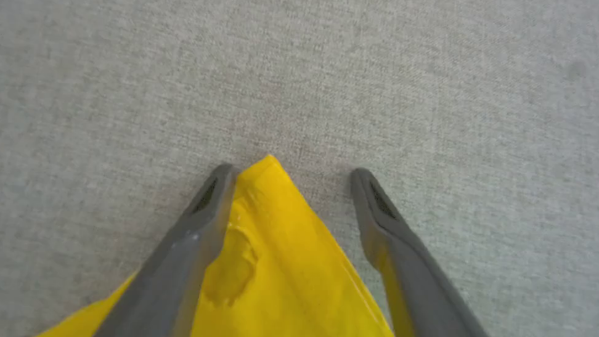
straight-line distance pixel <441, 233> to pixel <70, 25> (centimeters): 14.8
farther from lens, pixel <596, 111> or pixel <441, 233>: pixel <596, 111>
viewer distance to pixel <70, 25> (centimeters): 9.4
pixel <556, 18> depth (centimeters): 13.6
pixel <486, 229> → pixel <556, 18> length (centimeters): 10.5
